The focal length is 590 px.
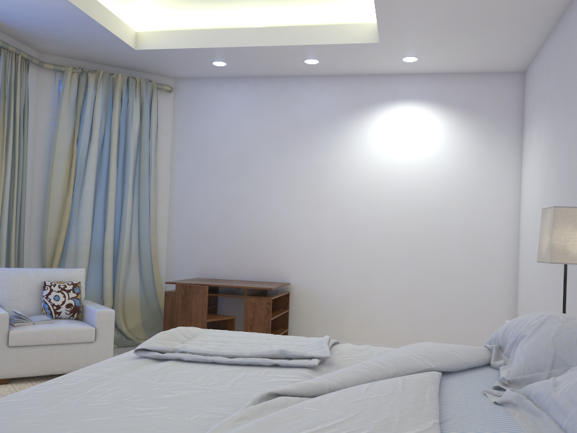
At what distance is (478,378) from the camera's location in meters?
2.09

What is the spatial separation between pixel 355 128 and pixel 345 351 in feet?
10.9

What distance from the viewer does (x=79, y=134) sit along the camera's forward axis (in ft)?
17.0

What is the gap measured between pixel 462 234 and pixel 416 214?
1.42 ft

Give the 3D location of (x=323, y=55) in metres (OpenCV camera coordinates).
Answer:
(0.29, -1.31, 4.87)

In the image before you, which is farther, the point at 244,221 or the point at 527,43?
the point at 244,221

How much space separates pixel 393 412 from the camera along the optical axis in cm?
141

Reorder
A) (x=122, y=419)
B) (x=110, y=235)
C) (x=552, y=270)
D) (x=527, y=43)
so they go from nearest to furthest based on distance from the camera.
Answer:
1. (x=122, y=419)
2. (x=552, y=270)
3. (x=527, y=43)
4. (x=110, y=235)

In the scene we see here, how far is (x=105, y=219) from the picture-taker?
5.25 meters

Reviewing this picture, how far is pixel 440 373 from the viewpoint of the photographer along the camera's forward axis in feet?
6.71

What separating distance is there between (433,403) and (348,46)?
3.57 meters

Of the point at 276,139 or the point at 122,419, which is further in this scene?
the point at 276,139

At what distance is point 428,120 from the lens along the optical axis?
206 inches

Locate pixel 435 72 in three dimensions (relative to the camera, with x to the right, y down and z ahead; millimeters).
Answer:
(1280, -1253, 5217)

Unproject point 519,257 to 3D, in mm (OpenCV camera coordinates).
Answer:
(1939, 343, 4980)

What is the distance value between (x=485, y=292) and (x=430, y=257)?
1.78 ft

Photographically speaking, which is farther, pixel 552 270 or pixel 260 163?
pixel 260 163

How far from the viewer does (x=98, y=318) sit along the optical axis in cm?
398

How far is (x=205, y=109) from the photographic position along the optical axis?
223 inches

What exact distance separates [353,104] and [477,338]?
2.32 metres

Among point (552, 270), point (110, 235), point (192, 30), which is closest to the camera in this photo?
point (552, 270)

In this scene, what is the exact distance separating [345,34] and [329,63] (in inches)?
20.7

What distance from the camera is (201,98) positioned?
5.67 m
